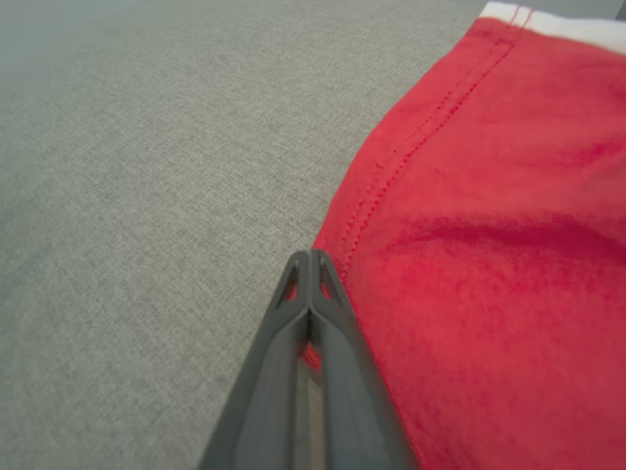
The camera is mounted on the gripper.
Operator: What's the camera's distance to the point at (34, 437), in millimetres?
Robot: 116 mm, roughly.
Operator: Give the depth of the point at (102, 365) relative to the camera. Give it in millimetres.
Robot: Its depth is about 122 mm.
Operator: Which of the two, the point at (177, 449) or the point at (207, 332), is further from the camera?
Robot: the point at (207, 332)
Operator: the depth at the point at (158, 441), in millimetres?
Robot: Estimated at 106 mm.
Operator: The point at (147, 427) — depth, in millimetres?
Robot: Looks like 109 mm.
